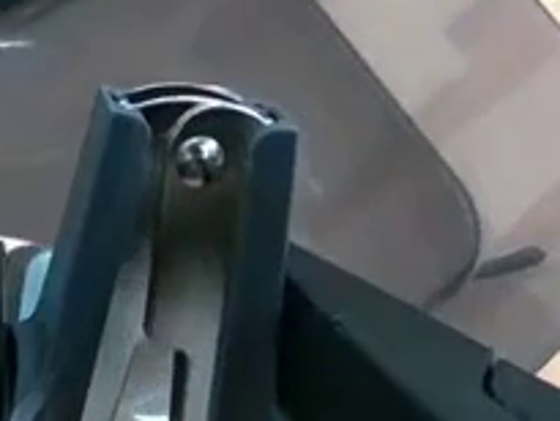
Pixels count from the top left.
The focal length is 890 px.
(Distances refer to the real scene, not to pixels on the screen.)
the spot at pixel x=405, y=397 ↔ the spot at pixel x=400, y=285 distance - 16.8 centimetres.
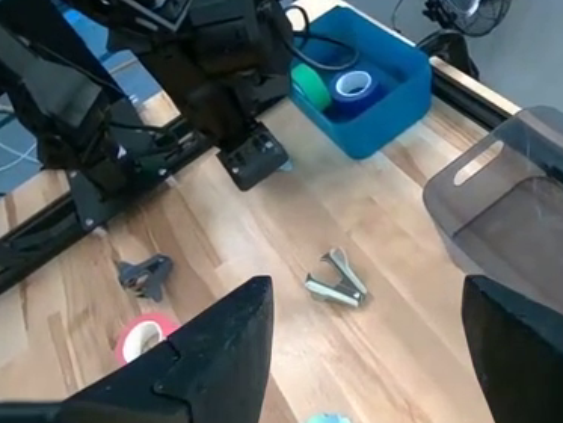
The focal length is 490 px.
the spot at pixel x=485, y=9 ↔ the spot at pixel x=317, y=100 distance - 149.8 centimetres.
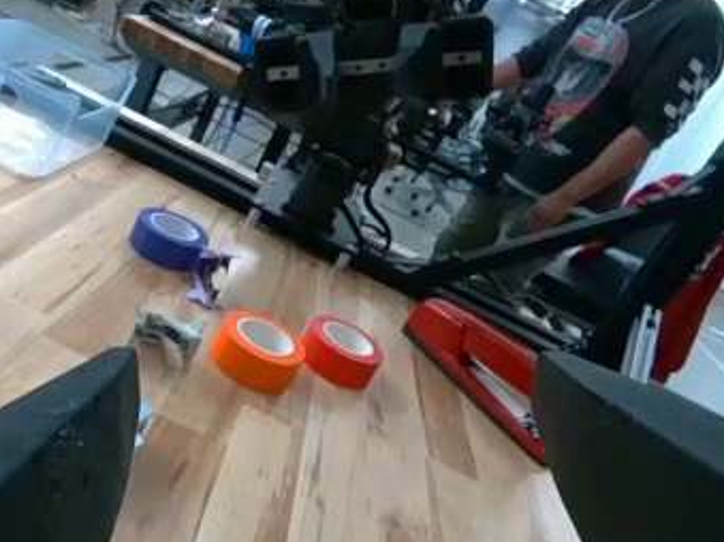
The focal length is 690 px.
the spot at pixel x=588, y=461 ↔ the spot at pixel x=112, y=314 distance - 40.0 centimetres.
